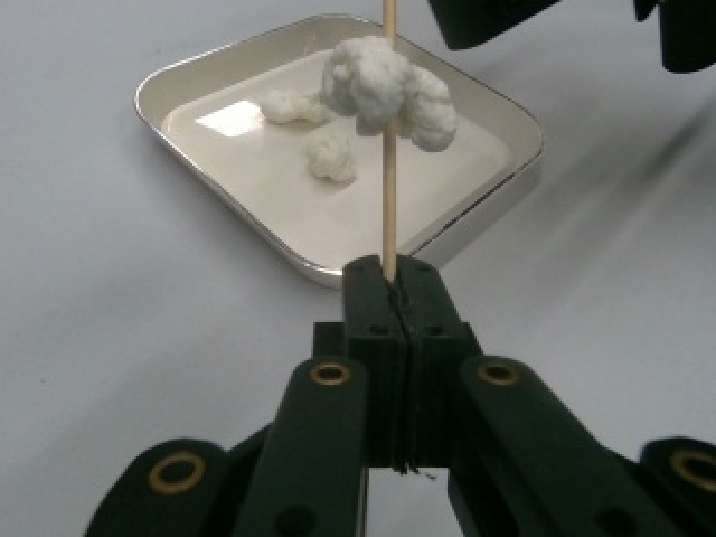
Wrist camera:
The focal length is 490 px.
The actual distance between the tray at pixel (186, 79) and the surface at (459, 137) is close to 0.138 meters.
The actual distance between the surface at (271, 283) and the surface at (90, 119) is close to 0.128 meters.
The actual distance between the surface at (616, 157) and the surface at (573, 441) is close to 0.245 meters.
